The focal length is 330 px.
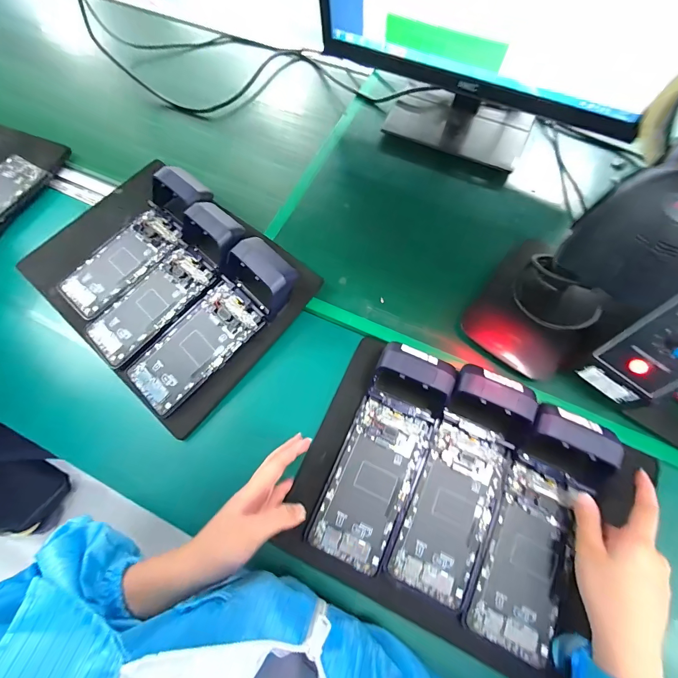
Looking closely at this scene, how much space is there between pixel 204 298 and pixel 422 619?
413mm

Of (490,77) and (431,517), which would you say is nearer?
(431,517)

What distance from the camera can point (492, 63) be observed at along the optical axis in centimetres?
41.6

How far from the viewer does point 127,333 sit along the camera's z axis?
40.2 centimetres

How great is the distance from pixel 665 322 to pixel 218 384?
1.429ft

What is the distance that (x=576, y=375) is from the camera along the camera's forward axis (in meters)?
0.369

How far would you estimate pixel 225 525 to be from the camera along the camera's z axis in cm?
27.6

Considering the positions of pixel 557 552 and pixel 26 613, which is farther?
pixel 557 552

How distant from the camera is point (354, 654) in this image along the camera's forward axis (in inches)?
9.06

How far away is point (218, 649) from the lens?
0.553 ft

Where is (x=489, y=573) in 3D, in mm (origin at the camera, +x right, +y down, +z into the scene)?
(142, 221, 315)

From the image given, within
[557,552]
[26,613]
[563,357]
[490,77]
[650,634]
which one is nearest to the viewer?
[26,613]

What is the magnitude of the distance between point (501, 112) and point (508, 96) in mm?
96

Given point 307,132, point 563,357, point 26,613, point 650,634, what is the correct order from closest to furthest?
1. point 26,613
2. point 650,634
3. point 563,357
4. point 307,132

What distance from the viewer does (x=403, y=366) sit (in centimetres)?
34.9

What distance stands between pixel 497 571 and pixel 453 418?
14.4 centimetres

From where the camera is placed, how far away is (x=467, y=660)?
303 millimetres

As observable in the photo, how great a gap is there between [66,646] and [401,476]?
269 millimetres

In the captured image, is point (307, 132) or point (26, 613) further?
point (307, 132)

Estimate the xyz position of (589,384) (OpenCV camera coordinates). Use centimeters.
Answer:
(27.1, 4.9, 36.2)

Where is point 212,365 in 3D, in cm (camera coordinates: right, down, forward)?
(-14.5, 3.0, 38.5)

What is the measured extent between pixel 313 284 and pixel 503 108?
43.9 centimetres

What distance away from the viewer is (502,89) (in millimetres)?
443
